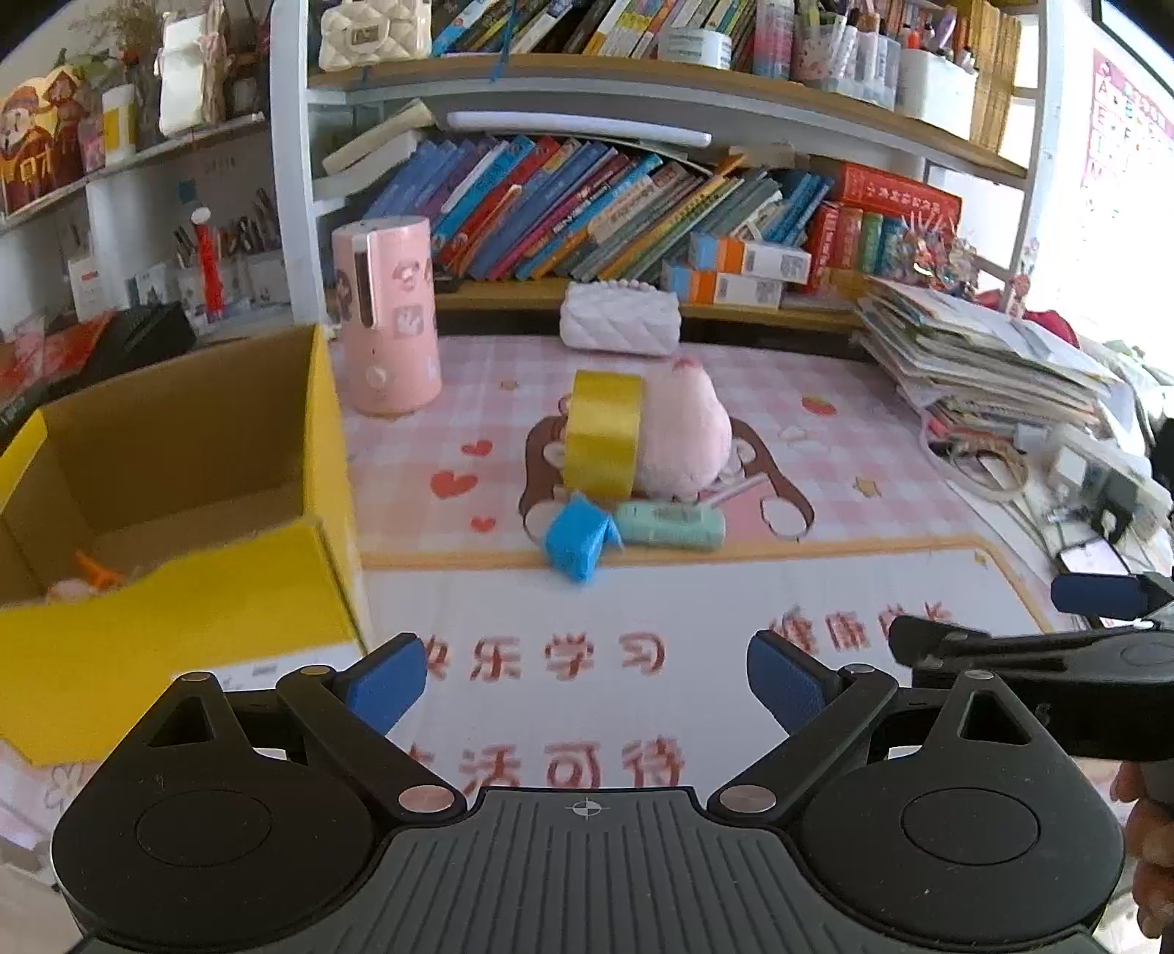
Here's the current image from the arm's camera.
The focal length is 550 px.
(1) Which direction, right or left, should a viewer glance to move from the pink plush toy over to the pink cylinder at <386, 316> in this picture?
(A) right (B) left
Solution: (B)
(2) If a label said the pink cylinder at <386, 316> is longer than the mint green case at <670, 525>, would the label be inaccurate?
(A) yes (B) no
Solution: (B)
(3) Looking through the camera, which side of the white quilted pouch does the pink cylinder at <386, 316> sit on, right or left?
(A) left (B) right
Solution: (A)
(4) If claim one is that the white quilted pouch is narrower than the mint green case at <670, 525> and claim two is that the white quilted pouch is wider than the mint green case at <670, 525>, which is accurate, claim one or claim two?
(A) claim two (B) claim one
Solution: (A)
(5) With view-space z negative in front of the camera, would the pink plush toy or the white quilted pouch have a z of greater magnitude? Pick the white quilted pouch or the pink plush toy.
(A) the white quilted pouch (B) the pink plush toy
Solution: (A)
